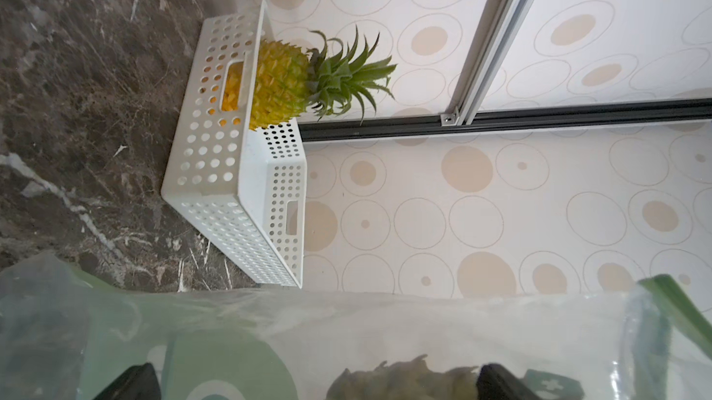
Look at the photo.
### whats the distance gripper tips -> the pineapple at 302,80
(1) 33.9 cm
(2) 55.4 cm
1

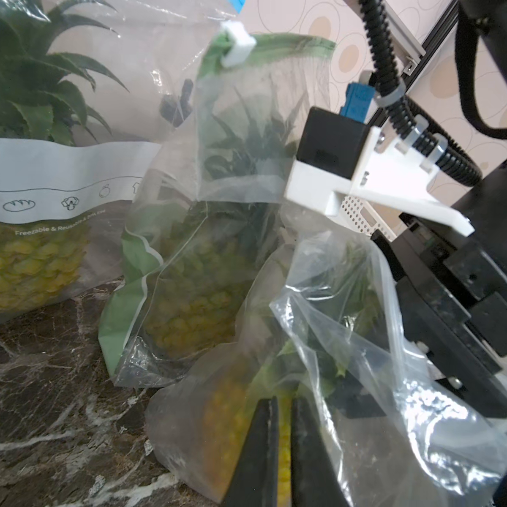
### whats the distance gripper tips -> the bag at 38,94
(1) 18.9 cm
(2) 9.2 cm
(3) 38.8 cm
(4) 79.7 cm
1

